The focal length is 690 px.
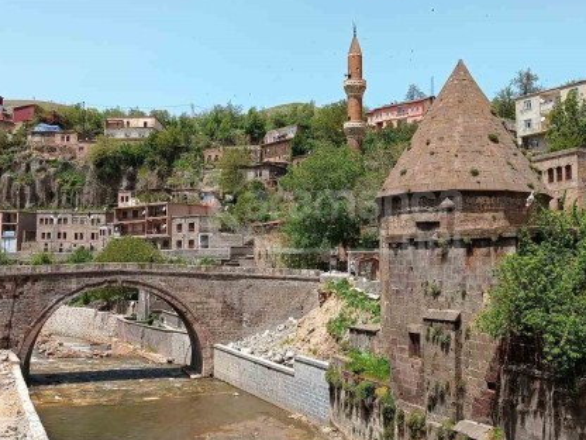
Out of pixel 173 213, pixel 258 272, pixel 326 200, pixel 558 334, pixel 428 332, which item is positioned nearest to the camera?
pixel 558 334

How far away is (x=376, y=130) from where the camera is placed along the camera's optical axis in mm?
74683

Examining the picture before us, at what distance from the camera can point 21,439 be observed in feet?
52.1

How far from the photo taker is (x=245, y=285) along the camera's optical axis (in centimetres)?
3355

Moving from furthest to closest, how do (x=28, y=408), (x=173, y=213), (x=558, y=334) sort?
(x=173, y=213), (x=28, y=408), (x=558, y=334)

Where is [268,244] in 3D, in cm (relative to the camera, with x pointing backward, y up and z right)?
(-5175, -185, -183)

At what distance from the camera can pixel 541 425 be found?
12286 mm

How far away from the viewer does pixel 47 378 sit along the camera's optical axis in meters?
32.0

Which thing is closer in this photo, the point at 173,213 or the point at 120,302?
the point at 120,302

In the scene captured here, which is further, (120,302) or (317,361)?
(120,302)

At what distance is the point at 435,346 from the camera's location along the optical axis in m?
15.2

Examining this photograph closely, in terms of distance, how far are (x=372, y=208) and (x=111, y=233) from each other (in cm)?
3749

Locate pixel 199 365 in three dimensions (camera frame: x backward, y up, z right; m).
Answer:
(-33.50, -7.04, -4.51)

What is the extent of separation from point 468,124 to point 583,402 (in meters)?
7.50

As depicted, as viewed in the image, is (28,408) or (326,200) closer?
(28,408)

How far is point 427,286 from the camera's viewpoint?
15892 mm

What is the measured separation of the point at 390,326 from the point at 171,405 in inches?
502

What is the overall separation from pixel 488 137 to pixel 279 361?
44.6ft

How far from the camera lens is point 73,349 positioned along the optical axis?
43259mm

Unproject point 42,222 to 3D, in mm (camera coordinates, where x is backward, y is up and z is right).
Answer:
(-71493, -205, -25539)

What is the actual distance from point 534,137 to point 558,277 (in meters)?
37.0

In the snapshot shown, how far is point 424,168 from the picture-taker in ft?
55.2

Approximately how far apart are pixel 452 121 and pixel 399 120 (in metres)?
61.6
